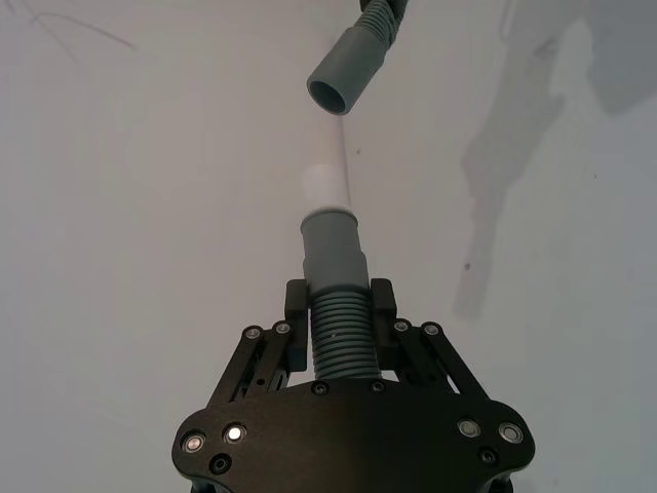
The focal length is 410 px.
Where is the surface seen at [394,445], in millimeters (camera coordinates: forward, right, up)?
(93, 16, -46)

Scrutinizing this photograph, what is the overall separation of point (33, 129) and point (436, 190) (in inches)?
12.64

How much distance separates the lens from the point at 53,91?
1.057 ft

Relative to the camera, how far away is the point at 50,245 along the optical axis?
312 mm

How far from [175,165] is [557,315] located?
29.3 cm

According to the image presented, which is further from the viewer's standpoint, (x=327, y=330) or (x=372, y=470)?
(x=327, y=330)

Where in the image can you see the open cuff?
(344, 75)

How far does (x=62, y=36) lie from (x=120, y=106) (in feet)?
0.261

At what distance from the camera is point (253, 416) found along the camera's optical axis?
10.1 cm

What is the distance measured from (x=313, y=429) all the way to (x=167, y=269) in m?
0.238

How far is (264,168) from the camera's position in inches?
12.05

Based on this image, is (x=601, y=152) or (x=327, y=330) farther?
(x=601, y=152)

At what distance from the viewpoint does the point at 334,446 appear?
0.308ft

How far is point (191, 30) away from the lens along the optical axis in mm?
317

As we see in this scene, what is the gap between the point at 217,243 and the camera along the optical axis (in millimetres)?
301

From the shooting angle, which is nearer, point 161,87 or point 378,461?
point 378,461

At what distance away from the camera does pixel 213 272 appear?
30.0cm

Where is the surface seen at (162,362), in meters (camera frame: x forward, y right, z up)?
(0.300, -0.123, -0.085)
